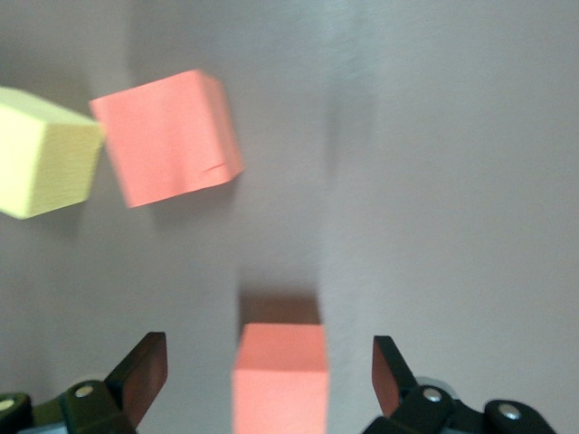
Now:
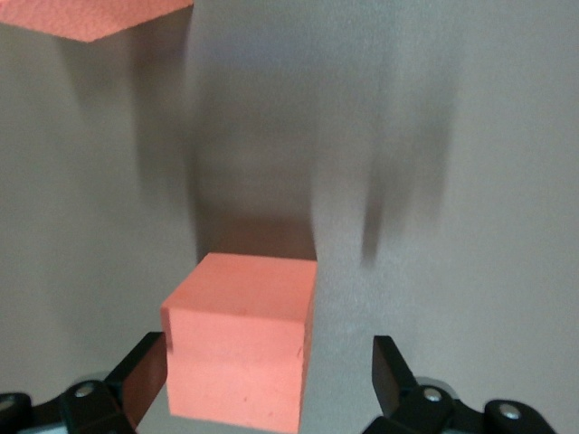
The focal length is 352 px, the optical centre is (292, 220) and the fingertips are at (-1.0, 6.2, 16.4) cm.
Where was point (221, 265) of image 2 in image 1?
[261, 333]
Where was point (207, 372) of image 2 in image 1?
[264, 412]
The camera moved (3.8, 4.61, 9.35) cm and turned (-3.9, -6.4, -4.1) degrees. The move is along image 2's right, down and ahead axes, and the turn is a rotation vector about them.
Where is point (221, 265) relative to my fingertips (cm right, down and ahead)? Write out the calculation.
Match in image 1: (261, 333)
Lens distortion: small
Corrected for the turn = (261, 333) rotated by (3.9, 6.4, 4.1) degrees = (294, 306)
Disparity in x = 294 − 221 = 73 px
Pixels from centre = 294 − 292 = 2 px
Depth = (focal length × move right − pixels from centre × move ahead) / disparity = (352 × 3.8 − 2 × 9.35) / 73 = (1337.6 − 18.7) / 73 = 1318.9 / 73 = 18.1 cm
Right of the camera = (x − centre x) × depth / focal length = (221 − 292) × 18.1 / 352 = -3.7 cm
Down from the camera = (y − centre y) × depth / focal length = (265 − 220) × 18.1 / 352 = 2.3 cm
From the fingertips = (right, down, depth) − fingertips = (-3.7, 2.3, 18.1) − (-1.0, 6.2, 16.4) = (-2.7, -3.9, 1.7) cm
Would closing now pinch that exact spot? no
